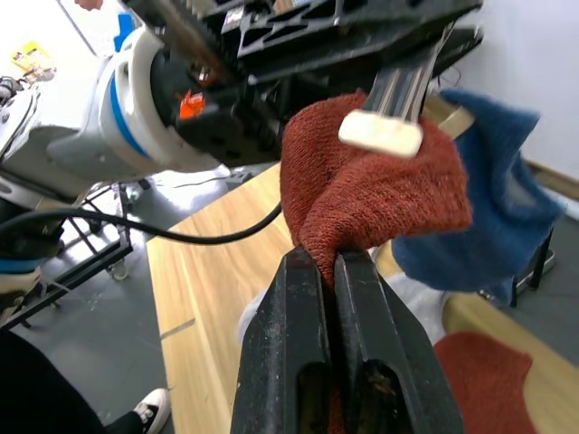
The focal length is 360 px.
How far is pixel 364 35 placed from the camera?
0.298 feet

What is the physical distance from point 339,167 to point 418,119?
2.5cm

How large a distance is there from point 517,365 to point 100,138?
0.291 m

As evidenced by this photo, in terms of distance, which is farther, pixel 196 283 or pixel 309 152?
pixel 196 283

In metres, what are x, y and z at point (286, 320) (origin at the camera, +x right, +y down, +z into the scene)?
(0.000, 0.019, 0.063)

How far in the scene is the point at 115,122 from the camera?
0.150 meters

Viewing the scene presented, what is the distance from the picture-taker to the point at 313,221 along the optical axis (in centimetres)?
9.1

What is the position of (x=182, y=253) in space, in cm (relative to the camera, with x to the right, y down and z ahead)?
(-15.2, 5.6, 50.3)

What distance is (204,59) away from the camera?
0.355 ft

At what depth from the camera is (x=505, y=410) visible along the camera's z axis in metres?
0.224

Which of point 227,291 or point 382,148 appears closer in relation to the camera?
point 382,148

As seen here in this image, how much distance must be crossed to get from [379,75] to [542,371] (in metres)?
0.253

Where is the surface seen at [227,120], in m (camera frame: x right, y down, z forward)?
(-0.020, -0.031, 0.117)

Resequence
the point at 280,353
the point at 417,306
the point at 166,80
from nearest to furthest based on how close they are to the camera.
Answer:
the point at 280,353 < the point at 166,80 < the point at 417,306

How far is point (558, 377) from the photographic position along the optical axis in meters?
0.233

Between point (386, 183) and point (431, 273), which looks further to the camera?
point (431, 273)

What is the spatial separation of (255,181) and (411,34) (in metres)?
0.502

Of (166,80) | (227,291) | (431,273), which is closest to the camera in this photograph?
(166,80)

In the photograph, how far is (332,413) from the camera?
2.61 inches

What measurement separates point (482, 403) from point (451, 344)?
41 mm

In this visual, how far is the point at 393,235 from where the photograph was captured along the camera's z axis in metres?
0.084

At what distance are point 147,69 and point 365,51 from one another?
8.9cm

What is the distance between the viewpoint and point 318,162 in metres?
0.099
